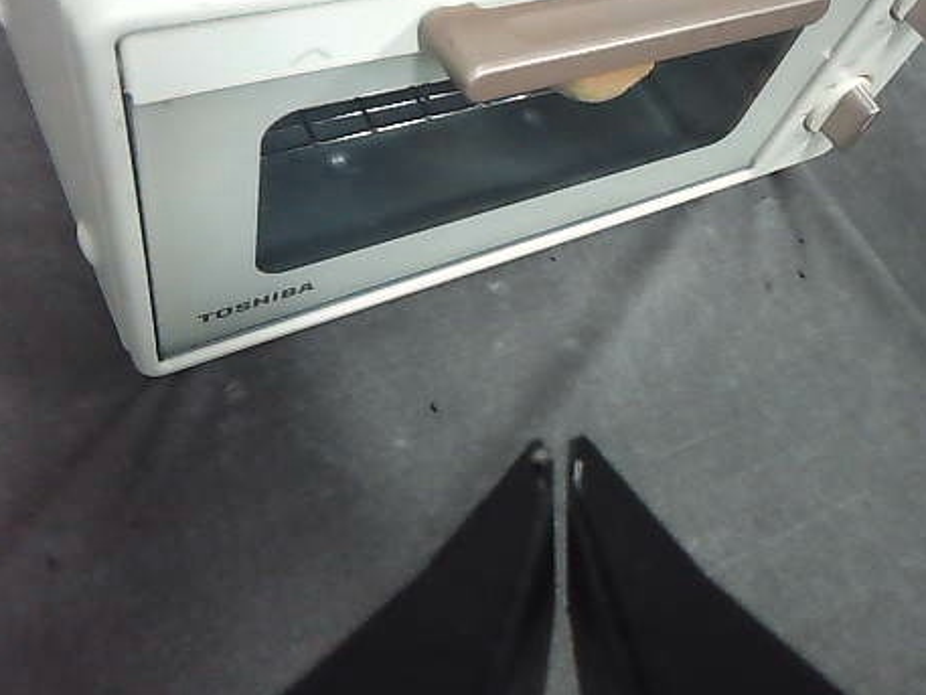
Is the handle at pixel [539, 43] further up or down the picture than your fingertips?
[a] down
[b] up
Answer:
[b]
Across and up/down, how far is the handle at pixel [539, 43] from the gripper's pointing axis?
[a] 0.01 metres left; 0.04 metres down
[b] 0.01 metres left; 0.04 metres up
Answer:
[b]
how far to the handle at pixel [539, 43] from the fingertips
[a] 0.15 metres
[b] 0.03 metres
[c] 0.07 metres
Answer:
[a]
